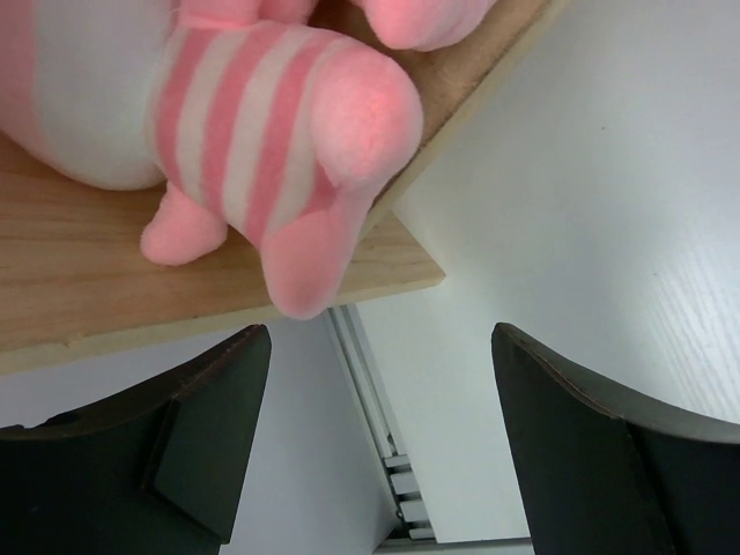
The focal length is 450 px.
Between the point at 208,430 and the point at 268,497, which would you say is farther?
the point at 268,497

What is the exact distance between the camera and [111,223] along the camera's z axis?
18.9cm

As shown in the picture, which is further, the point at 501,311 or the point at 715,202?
the point at 501,311

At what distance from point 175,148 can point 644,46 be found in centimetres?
33.8

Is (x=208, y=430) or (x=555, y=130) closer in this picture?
(x=208, y=430)

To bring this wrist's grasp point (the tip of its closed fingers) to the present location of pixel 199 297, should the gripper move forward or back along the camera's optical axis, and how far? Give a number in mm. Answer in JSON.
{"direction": "forward", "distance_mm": 45}

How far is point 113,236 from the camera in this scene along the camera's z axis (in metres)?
0.18

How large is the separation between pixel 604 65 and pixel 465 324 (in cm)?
23.4

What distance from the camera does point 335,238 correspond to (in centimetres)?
15.9

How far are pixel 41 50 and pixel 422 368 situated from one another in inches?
14.47

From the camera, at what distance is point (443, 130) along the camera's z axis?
0.614ft

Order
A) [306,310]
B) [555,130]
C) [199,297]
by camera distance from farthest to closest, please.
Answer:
[555,130], [199,297], [306,310]

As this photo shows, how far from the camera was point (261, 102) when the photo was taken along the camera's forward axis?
0.14m

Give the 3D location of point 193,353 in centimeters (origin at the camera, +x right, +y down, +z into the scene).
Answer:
(-15.7, 6.5, 38.8)

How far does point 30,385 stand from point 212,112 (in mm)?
251

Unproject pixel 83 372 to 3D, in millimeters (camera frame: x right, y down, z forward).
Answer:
(-205, 67, 314)

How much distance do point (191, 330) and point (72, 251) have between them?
5.2 centimetres

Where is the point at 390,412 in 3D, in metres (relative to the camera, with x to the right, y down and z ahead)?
(0.015, 0.139, 0.467)

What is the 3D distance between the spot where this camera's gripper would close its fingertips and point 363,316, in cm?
31.8

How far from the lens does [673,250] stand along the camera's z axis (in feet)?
1.07

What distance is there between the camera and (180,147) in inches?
6.14

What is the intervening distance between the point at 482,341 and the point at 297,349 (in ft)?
0.65

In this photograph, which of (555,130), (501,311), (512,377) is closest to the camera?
(512,377)

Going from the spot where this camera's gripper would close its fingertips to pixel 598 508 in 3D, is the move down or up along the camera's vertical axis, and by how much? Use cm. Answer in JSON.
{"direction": "down", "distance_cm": 2.0}

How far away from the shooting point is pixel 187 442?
0.09 metres

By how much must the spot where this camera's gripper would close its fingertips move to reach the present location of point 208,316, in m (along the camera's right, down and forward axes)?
(-0.072, -0.003, 0.041)

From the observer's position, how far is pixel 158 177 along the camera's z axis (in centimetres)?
18.5
